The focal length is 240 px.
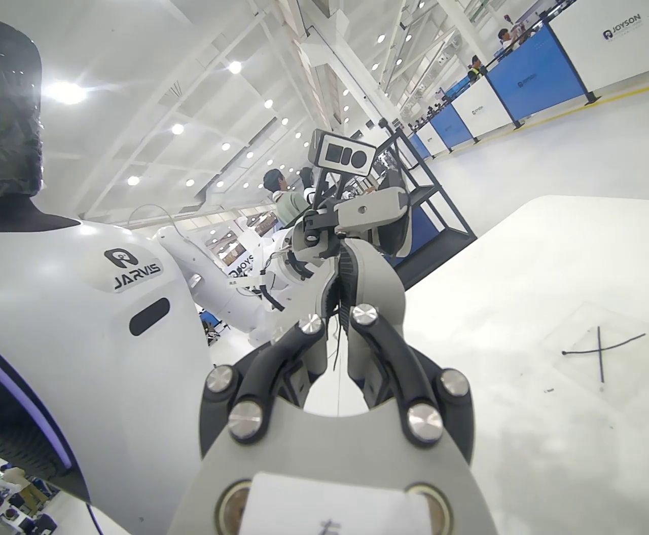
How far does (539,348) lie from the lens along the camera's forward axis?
35.7 cm

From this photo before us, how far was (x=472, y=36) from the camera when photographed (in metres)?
3.667

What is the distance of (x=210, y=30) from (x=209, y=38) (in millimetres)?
93

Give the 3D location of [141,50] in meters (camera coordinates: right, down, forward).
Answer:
(-2.169, -2.336, 2.410)

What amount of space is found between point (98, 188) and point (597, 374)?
5379 millimetres

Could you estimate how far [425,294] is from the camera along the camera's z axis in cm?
68.6

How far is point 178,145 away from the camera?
4220mm

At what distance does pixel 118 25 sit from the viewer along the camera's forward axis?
207.7cm

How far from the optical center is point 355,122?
6.102 metres

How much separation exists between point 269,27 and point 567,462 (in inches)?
200.37

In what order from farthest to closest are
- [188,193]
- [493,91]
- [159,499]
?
[188,193]
[493,91]
[159,499]

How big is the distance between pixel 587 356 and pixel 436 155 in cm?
658.8

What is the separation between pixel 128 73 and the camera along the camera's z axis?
250.5 cm

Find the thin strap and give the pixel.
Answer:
(336,354)

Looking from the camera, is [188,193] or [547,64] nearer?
[547,64]

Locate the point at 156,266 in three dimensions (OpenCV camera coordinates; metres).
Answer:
(-0.243, 0.009, 0.317)

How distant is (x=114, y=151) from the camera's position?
319.1 centimetres

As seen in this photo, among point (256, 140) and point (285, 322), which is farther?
point (256, 140)
